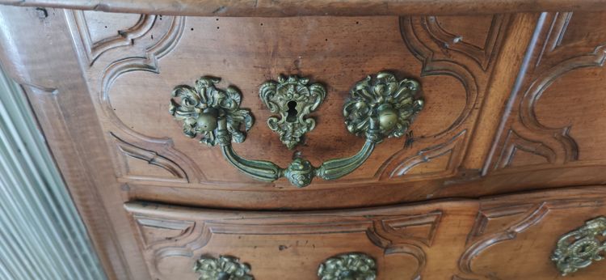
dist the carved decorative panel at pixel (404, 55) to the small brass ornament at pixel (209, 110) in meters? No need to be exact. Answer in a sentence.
My estimate is 0.16 metres.
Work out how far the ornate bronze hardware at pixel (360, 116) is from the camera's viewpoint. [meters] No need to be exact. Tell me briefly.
0.50 metres, roughly.
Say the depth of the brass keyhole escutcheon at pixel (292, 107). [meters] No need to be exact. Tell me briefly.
Approximately 0.50 metres.
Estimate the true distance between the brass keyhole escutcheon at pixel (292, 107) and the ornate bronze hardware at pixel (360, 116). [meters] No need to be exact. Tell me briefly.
Looks like 0.06 metres.
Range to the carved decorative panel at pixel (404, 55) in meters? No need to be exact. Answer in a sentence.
The camera is 0.48 metres from the carved decorative panel at pixel (404, 55).
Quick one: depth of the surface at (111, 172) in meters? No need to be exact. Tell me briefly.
0.57 metres.
